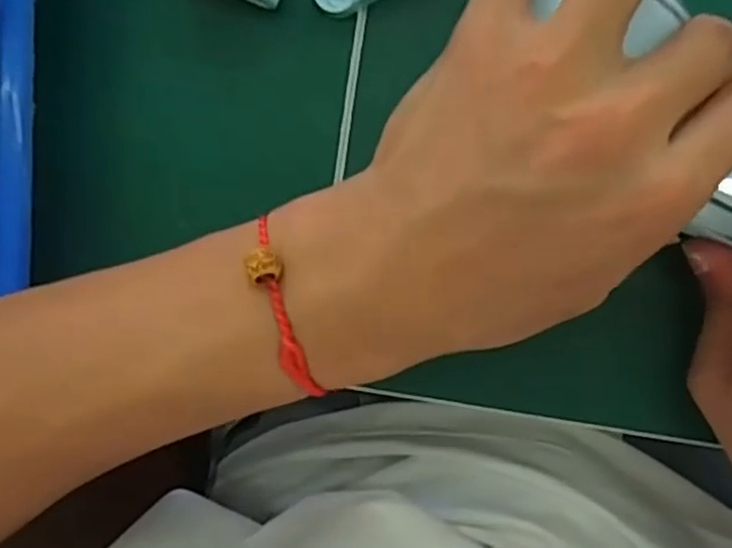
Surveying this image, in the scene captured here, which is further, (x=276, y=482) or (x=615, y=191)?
(x=276, y=482)

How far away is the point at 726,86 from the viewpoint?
184mm

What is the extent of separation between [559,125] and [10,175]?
173mm

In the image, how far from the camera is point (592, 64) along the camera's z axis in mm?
173

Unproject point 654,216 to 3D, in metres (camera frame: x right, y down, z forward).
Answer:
(0.068, -0.013, 0.170)

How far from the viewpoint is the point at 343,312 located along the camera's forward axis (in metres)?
0.18

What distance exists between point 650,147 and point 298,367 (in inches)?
3.90

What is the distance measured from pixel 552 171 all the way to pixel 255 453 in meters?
0.24

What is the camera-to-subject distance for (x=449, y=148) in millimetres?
180

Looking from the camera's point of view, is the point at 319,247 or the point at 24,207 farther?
the point at 24,207

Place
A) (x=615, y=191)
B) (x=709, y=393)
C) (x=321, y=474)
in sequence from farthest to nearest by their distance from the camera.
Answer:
(x=321, y=474) > (x=709, y=393) > (x=615, y=191)

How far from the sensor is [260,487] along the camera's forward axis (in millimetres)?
337

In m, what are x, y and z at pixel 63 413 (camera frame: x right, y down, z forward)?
(-0.075, 0.035, 0.184)

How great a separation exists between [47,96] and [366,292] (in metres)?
0.13

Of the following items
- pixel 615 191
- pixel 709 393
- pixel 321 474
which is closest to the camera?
pixel 615 191

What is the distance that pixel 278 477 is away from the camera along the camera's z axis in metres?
0.34

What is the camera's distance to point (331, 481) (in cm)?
31.8

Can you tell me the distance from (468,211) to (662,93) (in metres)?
0.05

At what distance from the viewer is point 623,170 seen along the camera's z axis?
0.545 ft

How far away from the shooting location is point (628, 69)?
0.18 m

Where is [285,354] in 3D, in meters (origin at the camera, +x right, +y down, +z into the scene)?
(-0.020, 0.020, 0.180)

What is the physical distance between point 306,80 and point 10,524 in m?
0.17
